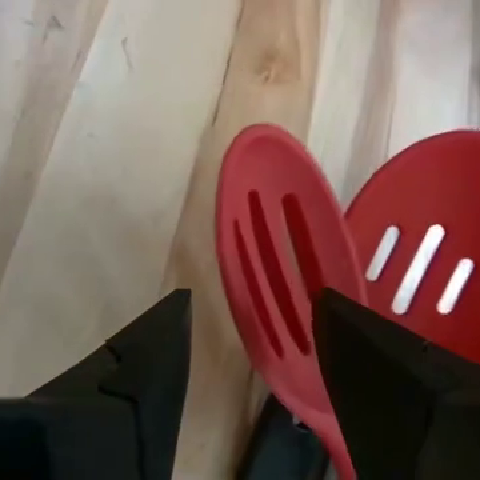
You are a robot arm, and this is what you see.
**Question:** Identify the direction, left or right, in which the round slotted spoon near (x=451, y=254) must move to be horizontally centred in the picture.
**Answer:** left

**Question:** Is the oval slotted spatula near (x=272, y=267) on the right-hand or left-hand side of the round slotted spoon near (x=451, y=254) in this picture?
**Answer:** left

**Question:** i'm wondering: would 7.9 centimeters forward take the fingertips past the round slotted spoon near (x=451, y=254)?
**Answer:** yes

